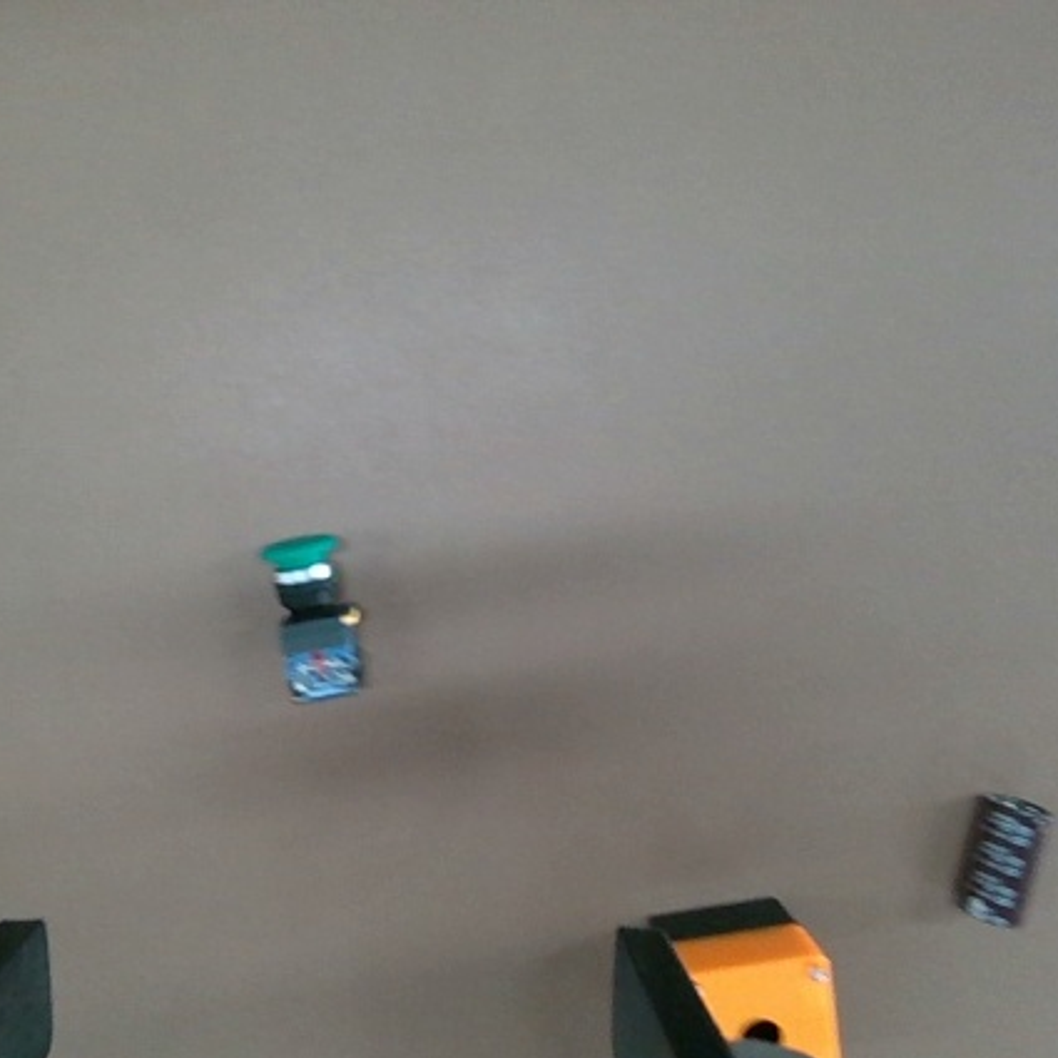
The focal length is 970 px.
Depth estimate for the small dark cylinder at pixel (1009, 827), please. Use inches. 19.1 inches
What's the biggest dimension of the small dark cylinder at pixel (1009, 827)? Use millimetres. 65 millimetres
